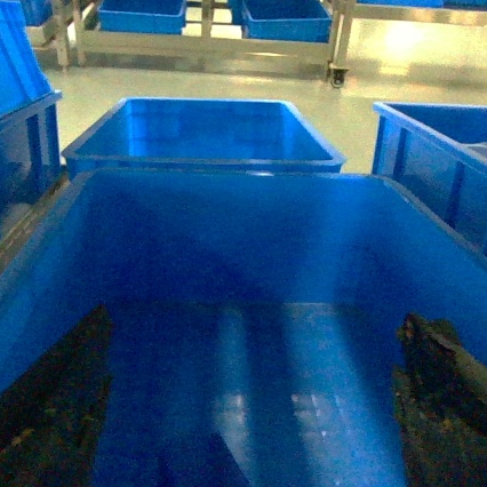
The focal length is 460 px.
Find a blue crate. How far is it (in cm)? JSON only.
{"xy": [165, 133], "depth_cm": 90.3}
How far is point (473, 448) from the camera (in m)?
0.071
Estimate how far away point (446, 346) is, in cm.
8.3
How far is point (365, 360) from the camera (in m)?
0.448
